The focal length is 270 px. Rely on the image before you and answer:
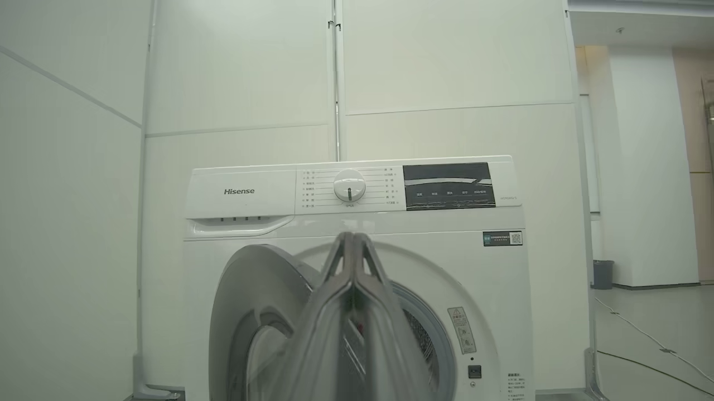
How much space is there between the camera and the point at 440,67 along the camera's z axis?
0.94m

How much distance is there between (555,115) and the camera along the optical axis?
916 millimetres

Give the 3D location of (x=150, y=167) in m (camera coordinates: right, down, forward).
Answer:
(-0.746, -0.101, 0.974)

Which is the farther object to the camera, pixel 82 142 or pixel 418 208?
pixel 82 142

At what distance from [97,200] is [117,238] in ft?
0.46

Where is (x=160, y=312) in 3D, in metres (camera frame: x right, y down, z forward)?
(-0.670, 0.400, 0.914)

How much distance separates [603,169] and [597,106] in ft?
1.82

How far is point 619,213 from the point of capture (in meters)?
2.20

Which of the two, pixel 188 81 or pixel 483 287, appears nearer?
pixel 483 287

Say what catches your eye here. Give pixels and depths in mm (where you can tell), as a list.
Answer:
- black cable (642, 364)
- washing machine (251, 191): 433 mm

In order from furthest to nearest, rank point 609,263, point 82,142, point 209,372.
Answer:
point 609,263 > point 82,142 > point 209,372

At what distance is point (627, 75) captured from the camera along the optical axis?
2151mm

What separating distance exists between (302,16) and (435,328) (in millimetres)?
1067

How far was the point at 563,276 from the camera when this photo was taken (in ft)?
2.96

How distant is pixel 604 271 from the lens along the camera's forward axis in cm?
221.6

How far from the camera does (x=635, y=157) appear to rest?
6.962 ft

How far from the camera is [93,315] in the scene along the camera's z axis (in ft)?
2.55

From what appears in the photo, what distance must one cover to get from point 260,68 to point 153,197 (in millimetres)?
598
